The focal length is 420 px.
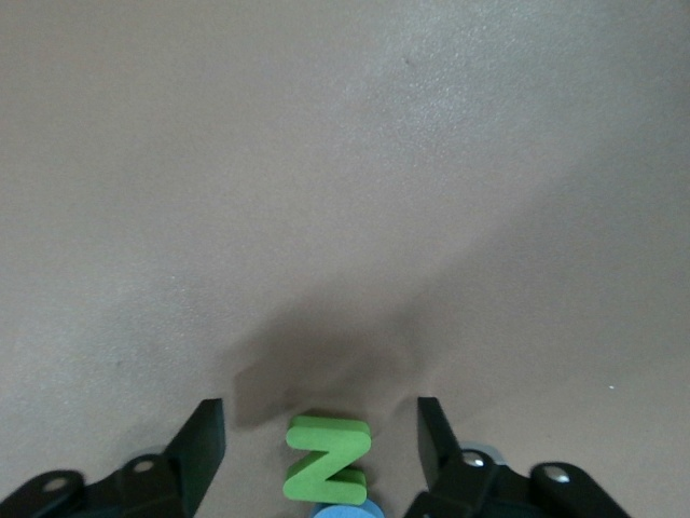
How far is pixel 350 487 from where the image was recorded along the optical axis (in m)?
0.158

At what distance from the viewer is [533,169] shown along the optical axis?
0.498 feet

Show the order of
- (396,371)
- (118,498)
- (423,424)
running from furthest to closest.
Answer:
(396,371)
(423,424)
(118,498)

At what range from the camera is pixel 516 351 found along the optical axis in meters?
0.158

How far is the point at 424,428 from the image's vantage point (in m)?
0.137

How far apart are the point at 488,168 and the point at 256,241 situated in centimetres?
9.0

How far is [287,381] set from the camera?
16.1cm

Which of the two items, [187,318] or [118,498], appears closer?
[118,498]

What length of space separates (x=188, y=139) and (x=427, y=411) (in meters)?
0.128

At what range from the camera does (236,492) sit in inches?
6.52

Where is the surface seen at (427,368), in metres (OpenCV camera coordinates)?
(0.031, 0.041, 0.160)

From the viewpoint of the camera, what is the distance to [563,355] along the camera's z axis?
0.158 metres

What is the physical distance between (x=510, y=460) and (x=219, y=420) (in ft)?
0.370

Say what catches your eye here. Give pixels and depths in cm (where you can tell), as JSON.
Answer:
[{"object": "blue letter", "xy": [347, 510]}, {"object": "desk", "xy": [345, 163], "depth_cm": 15.3}]

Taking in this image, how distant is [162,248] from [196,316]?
29 mm

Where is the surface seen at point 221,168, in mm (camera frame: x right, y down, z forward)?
(-46, -34, 153)

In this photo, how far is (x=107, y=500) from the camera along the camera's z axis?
0.336 ft

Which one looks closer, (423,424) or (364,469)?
(423,424)
